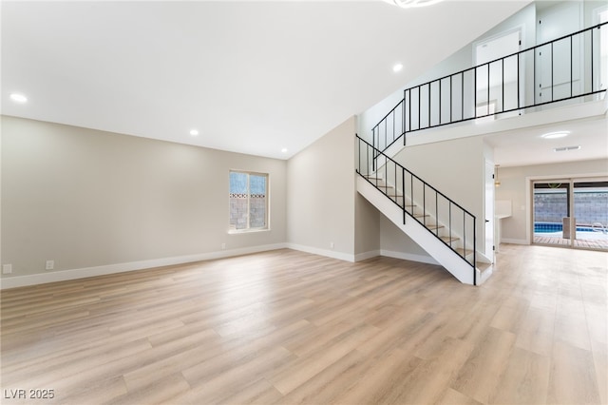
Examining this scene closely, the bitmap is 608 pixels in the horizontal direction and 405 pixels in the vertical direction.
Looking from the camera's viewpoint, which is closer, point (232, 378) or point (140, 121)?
point (232, 378)

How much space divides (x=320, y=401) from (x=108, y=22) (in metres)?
4.07

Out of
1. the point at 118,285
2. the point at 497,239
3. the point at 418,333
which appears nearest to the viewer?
the point at 418,333

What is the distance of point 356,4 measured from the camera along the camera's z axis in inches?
114

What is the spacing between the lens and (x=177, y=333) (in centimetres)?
243

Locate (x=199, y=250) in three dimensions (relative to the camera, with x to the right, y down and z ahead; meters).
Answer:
(-2.43, 1.11, 5.48)

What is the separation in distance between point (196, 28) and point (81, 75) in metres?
1.77

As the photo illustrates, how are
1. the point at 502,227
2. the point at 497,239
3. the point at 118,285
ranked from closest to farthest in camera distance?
the point at 118,285 → the point at 497,239 → the point at 502,227

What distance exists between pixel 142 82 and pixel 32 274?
3551mm

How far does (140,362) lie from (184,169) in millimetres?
4159

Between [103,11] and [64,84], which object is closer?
[103,11]

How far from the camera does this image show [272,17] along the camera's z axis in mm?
2852

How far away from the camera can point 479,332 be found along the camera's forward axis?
2436 millimetres

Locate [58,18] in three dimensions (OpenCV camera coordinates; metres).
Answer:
(-2.54, -1.90, 2.46)

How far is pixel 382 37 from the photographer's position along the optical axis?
11.1ft

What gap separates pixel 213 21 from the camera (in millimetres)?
2764

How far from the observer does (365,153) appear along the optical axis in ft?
21.6

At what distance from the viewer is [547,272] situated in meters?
4.52

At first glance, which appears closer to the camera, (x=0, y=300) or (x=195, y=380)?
(x=195, y=380)

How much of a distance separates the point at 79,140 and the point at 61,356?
3.76 m

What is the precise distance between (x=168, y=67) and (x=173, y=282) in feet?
10.7

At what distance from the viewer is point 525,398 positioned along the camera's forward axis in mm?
1580

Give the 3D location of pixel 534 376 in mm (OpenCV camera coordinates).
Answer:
(1737, 1315, 1790)
